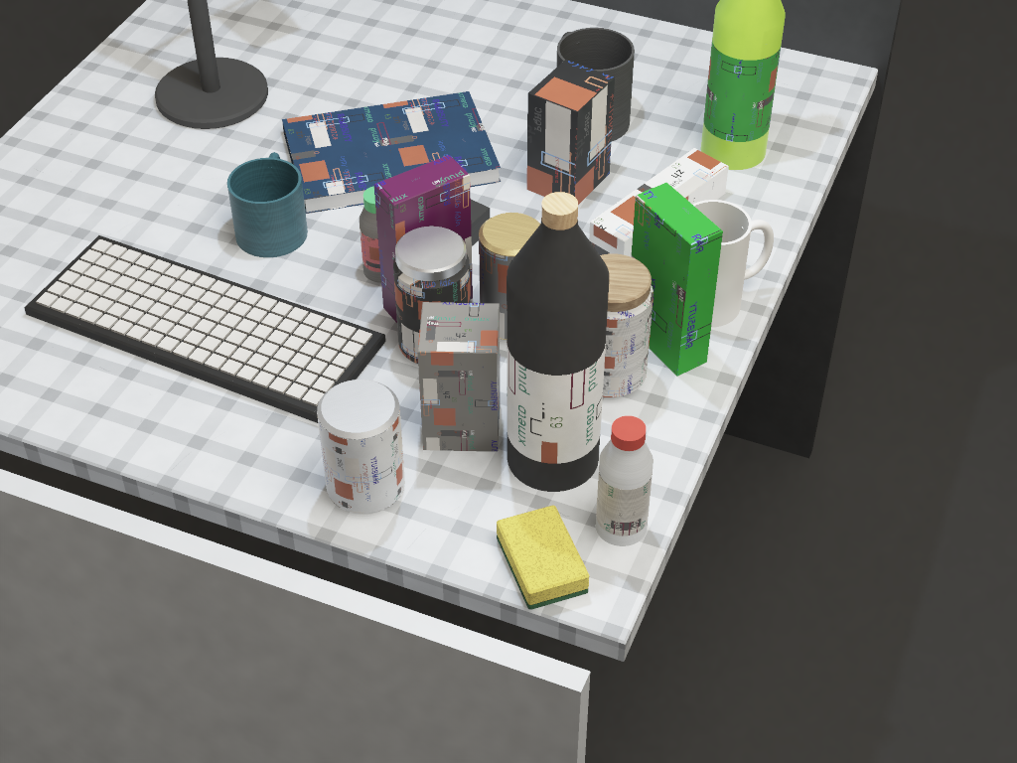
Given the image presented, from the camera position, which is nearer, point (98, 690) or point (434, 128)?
point (98, 690)

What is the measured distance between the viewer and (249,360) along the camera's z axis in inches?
63.05

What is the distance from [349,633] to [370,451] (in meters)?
0.210

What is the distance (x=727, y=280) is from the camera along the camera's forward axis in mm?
1616

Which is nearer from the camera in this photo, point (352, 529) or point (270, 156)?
point (352, 529)

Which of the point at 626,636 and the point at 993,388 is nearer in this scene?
the point at 626,636

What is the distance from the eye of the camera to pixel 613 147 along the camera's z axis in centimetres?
187.5

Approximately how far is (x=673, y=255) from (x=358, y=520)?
0.389m

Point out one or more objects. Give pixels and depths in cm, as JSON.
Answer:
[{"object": "can", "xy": [362, 445], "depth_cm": 141.1}, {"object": "box", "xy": [460, 376], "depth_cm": 146.4}]

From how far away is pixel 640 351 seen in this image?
1550mm

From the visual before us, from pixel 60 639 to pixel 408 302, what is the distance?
0.454 meters

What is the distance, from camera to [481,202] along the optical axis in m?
1.804

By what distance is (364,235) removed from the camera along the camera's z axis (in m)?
1.670

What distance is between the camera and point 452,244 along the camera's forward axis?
5.088 feet

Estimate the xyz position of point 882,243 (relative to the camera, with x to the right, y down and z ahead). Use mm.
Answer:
(669, -246, 2859)

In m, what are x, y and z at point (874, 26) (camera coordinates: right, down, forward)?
(0.447, -0.434, 1.950)

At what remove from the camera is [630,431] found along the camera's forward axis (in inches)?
54.14

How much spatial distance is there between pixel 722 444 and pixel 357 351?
104.0 centimetres
